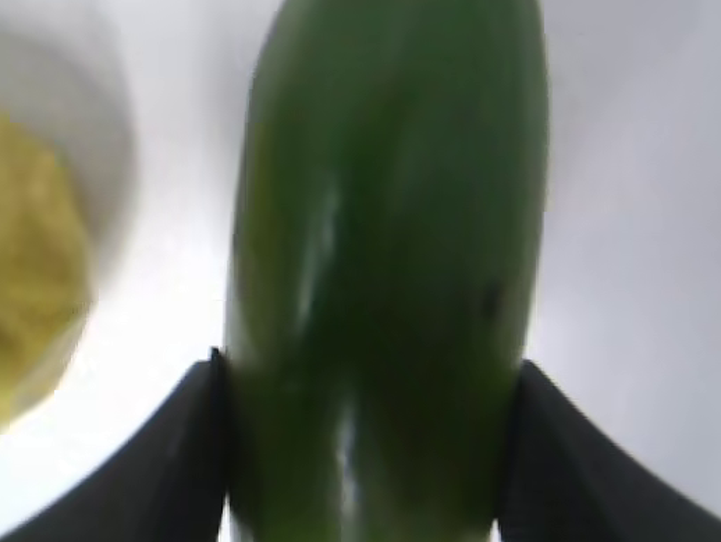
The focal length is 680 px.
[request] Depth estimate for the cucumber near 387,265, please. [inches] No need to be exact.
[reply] about 4 inches
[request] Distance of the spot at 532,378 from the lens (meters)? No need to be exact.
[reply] about 0.11 meters
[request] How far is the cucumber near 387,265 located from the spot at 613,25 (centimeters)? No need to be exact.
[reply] about 7 centimeters
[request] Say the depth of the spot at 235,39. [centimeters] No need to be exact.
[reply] about 13 centimeters
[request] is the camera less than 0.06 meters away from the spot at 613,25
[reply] no
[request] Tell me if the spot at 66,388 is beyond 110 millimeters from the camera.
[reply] yes
